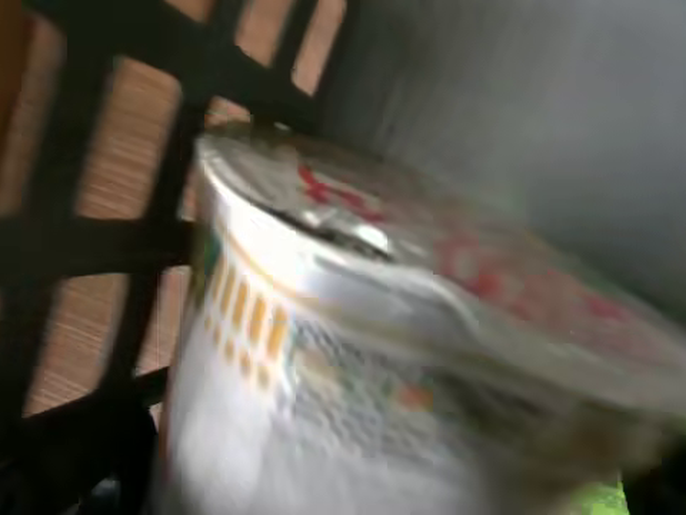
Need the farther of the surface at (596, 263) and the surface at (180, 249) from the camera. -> surface at (596, 263)
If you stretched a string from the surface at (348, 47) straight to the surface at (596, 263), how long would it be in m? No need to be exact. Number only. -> 0.09
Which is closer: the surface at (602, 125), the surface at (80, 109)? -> surface at (80, 109)
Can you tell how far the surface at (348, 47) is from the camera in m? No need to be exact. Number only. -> 0.13
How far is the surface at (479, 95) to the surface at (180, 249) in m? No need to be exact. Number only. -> 0.09
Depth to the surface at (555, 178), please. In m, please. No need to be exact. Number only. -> 0.13
